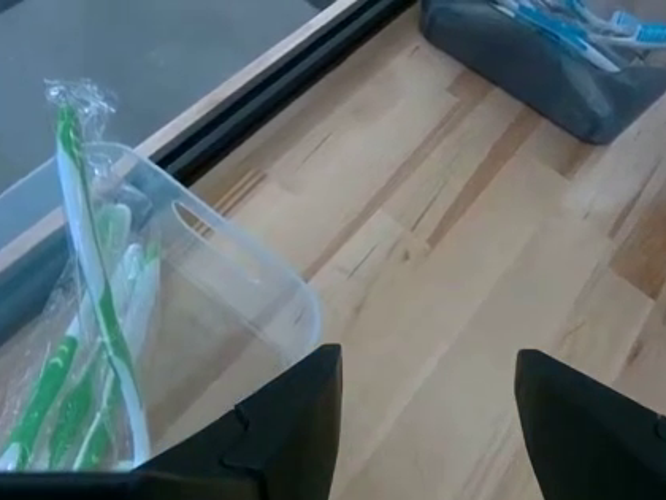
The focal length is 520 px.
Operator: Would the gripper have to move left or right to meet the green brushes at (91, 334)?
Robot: left
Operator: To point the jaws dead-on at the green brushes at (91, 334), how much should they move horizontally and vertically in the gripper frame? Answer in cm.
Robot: 14.3 cm to the left, 4.1 cm down
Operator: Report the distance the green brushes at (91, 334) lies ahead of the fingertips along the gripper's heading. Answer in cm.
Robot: 11.1 cm
